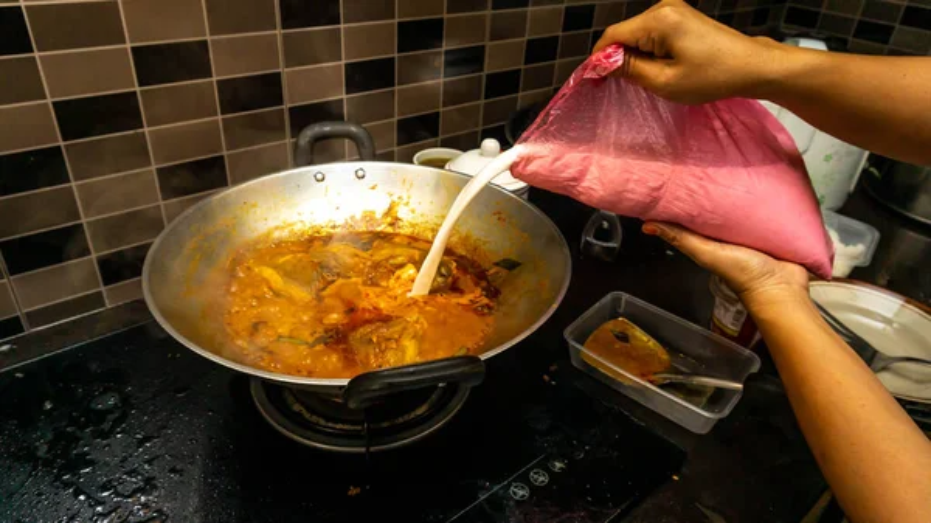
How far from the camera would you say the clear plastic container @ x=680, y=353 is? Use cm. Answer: approximately 76.0 centimetres
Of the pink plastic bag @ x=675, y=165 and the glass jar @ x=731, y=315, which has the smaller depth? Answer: the pink plastic bag
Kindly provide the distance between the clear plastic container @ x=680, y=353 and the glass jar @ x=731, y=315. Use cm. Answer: approximately 5.7 centimetres
